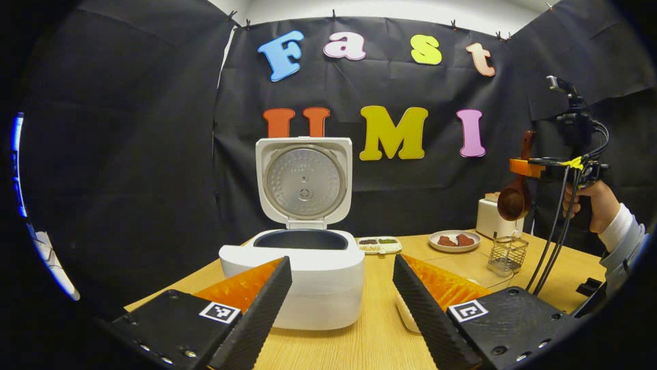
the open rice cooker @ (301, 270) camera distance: 26.4 cm
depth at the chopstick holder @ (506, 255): 47.8 cm
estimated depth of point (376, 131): 92.9 cm
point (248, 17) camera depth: 93.5 cm
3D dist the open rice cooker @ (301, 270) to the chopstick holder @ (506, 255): 62.7 cm
